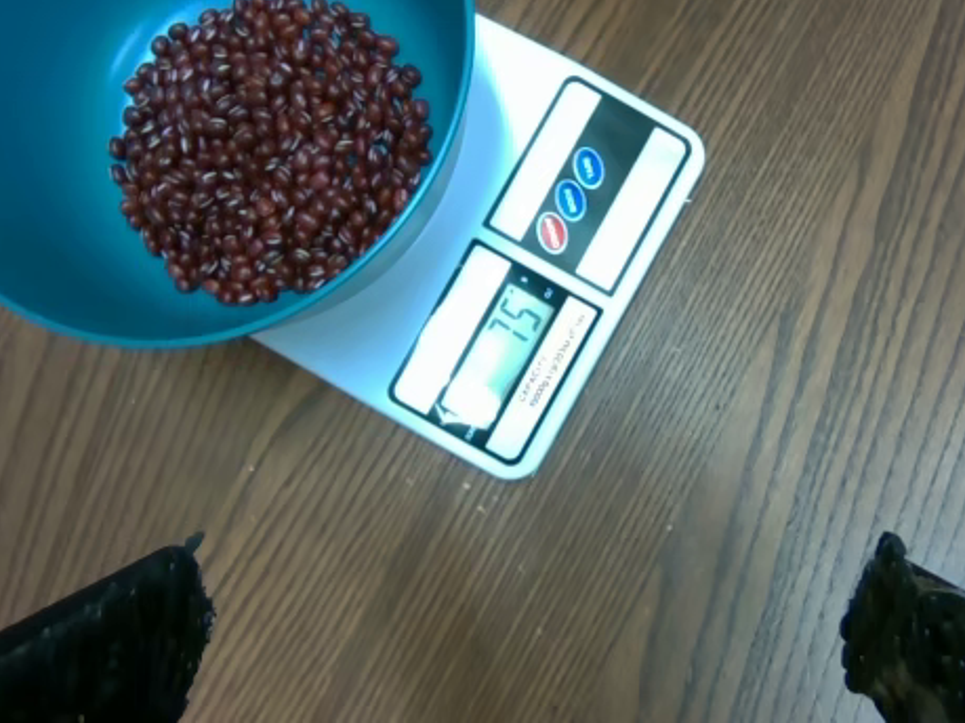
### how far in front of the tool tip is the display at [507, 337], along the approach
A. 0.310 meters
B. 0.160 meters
B

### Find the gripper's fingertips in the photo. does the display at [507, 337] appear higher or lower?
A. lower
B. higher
B

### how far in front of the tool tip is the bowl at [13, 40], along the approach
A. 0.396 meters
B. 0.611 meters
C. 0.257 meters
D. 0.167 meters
D

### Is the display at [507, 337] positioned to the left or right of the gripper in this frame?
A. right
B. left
B

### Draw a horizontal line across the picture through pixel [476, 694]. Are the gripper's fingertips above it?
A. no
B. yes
B

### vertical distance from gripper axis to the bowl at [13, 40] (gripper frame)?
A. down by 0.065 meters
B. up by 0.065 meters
B

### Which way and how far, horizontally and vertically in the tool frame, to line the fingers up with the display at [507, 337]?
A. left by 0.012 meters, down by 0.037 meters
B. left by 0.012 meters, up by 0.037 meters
A

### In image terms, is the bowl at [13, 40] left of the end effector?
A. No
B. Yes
B

